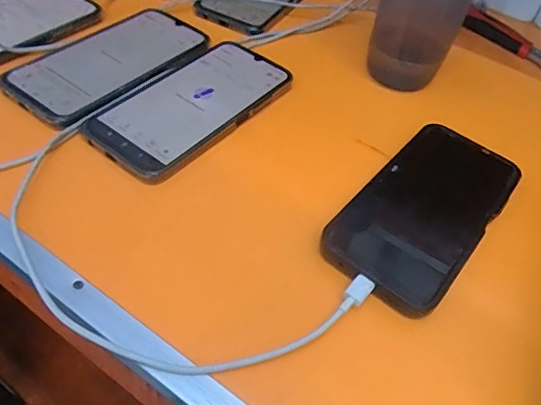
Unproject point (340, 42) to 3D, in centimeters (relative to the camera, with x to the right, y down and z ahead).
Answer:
(6.8, -15.6, 47.4)

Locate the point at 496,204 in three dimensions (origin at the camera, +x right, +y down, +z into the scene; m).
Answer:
(0.156, 0.002, 0.335)

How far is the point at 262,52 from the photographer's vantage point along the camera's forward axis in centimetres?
45.5

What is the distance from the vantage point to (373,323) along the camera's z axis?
0.282 m

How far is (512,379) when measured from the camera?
0.899 feet

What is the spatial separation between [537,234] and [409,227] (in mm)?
95

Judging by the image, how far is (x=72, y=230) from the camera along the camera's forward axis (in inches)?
13.63

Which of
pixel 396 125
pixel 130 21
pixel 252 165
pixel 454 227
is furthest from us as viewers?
pixel 130 21

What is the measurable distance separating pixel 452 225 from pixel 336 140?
116 mm

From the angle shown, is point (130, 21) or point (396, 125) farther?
point (130, 21)

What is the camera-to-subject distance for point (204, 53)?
0.430 m

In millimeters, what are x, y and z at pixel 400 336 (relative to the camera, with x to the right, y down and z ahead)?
(76, 78, 283)

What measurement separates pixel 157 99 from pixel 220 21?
143 millimetres

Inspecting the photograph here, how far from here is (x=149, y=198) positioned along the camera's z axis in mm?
353

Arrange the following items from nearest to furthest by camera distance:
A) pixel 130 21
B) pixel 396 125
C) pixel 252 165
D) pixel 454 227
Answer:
pixel 454 227 < pixel 252 165 < pixel 396 125 < pixel 130 21

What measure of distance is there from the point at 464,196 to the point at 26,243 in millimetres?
284

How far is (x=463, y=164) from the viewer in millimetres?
357

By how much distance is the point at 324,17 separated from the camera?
1.635ft

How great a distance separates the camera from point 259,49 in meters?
0.458

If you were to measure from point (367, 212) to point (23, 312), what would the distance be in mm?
861

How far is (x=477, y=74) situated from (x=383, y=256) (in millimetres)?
263

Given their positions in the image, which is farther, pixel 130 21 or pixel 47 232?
pixel 130 21

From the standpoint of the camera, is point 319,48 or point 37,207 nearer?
point 37,207
